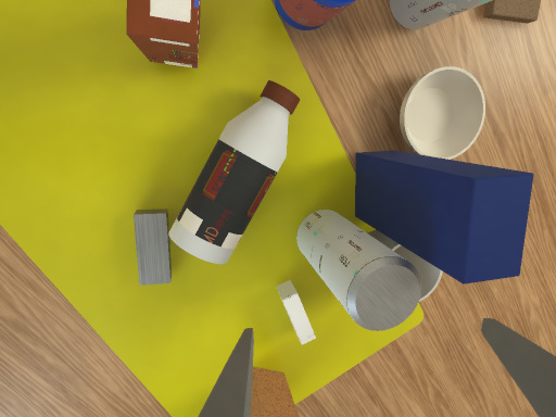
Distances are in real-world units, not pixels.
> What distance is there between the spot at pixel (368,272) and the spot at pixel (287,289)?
13.7 cm
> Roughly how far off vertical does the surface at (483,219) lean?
90 degrees
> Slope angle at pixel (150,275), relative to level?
0 degrees
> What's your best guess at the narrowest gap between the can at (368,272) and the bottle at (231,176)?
5.2 cm
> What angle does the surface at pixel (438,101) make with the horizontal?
0 degrees
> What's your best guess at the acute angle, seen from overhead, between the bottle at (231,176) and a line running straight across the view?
60 degrees
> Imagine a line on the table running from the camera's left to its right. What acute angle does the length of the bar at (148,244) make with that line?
89 degrees
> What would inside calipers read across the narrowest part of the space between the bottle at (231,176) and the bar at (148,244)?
0.4 cm
